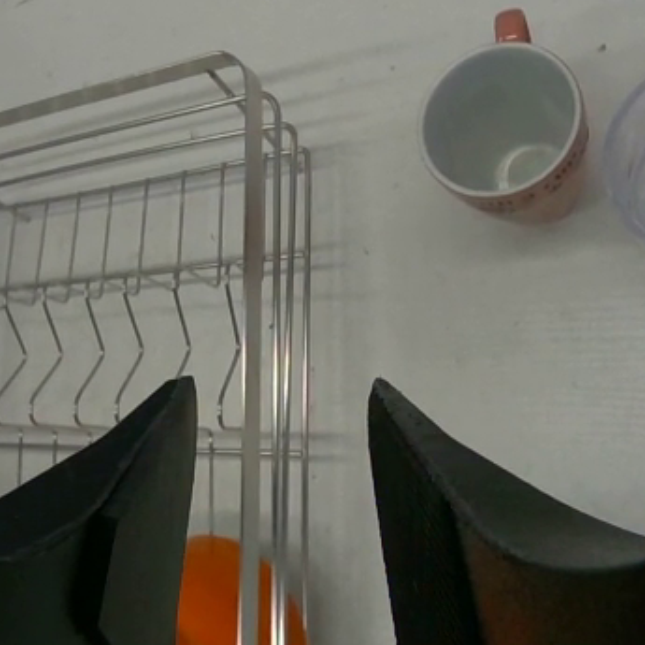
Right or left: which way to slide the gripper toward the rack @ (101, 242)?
left
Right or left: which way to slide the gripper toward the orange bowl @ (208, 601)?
left
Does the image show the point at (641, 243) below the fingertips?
no
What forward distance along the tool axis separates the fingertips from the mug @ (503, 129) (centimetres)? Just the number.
20.5
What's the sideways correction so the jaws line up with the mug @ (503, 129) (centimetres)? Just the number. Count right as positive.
10.8
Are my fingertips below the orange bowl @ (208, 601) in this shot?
no
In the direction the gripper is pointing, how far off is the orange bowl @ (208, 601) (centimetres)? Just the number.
2.4
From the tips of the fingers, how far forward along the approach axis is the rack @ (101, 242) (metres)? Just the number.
0.270
